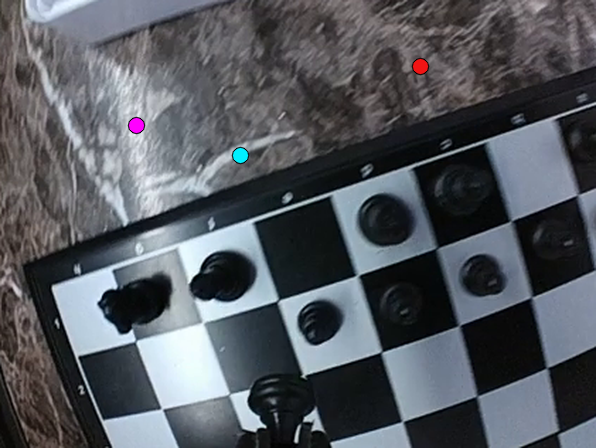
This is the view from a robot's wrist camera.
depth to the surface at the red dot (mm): 191
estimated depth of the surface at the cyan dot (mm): 200
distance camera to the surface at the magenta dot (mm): 204
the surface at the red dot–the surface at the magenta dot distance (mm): 125
